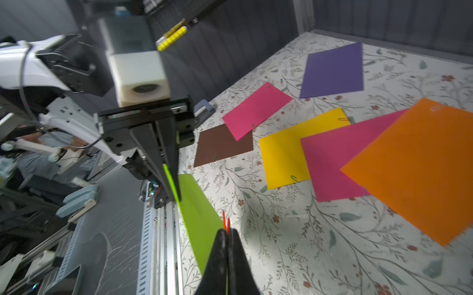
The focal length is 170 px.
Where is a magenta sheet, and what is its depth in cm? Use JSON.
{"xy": [268, 98], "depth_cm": 55.4}
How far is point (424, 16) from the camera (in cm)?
37.6
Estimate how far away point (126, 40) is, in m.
0.11
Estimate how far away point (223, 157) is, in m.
0.50
